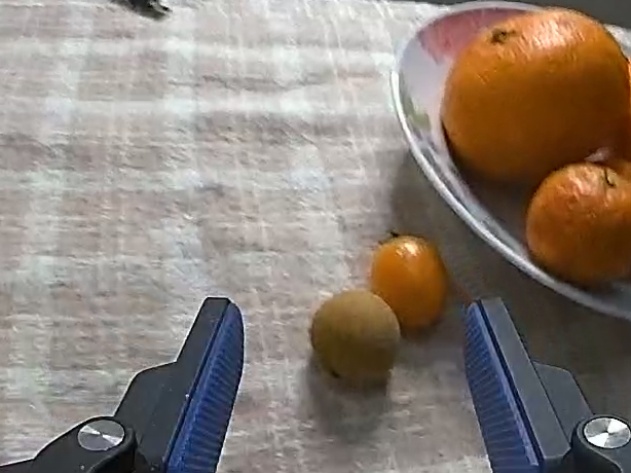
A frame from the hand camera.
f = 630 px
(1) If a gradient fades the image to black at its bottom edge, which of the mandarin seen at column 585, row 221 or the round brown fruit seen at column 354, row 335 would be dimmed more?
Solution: the round brown fruit
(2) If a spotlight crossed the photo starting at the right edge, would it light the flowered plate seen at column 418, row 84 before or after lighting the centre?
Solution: before
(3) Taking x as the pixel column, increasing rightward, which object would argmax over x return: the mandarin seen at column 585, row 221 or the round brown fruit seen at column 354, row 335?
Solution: the mandarin
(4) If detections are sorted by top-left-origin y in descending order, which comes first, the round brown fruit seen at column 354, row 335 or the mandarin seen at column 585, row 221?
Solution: the round brown fruit
